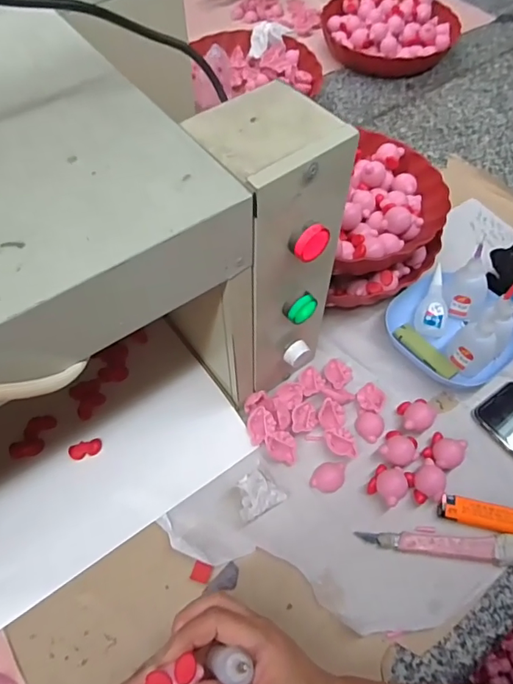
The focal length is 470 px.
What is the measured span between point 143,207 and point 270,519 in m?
0.310

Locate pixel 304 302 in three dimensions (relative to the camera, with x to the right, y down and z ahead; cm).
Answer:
(4.0, -3.2, 39.5)

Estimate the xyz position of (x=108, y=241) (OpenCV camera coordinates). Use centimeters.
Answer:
(-8.0, -5.5, 25.8)

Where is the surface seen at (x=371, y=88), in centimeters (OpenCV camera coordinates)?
(20.2, -44.4, 84.5)

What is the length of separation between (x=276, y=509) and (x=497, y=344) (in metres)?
0.288

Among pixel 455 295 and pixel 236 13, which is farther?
pixel 236 13

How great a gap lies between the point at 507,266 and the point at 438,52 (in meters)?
0.507

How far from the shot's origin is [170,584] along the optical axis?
1.349 feet

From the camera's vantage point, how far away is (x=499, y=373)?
0.528 meters

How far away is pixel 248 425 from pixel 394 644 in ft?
0.757

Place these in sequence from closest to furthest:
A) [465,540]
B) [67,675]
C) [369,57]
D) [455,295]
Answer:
[67,675] < [465,540] < [455,295] < [369,57]

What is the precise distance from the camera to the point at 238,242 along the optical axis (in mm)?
304

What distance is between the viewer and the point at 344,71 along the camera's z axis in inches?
34.39

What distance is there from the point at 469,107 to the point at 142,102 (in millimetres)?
690

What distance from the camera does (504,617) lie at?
398 millimetres

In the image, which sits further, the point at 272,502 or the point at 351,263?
the point at 351,263

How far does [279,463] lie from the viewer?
474mm

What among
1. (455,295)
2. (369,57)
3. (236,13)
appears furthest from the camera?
(236,13)

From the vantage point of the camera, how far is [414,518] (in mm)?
443

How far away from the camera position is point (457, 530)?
43.0 centimetres

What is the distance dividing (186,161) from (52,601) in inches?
15.15

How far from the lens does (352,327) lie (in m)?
0.562

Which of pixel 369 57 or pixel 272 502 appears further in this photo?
pixel 369 57
